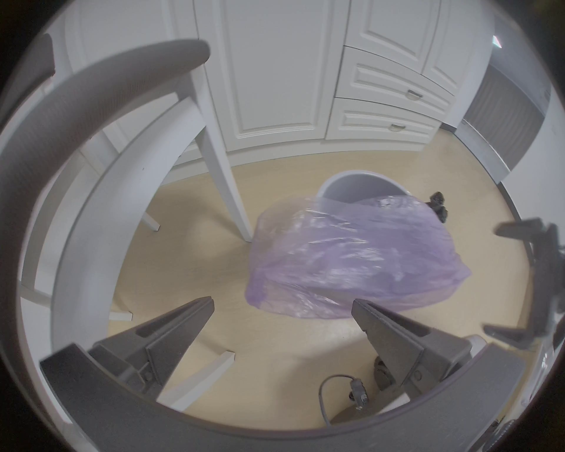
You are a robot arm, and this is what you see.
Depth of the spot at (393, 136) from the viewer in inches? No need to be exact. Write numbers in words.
Twenty-four inches.

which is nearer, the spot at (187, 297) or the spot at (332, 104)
The spot at (187, 297).

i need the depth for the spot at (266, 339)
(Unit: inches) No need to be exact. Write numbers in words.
Thirteen inches.

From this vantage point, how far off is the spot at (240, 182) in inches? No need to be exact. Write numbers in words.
Twenty-two inches.

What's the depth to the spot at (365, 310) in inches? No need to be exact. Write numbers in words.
Three inches.

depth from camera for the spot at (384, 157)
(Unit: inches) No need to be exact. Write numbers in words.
Twenty-six inches.

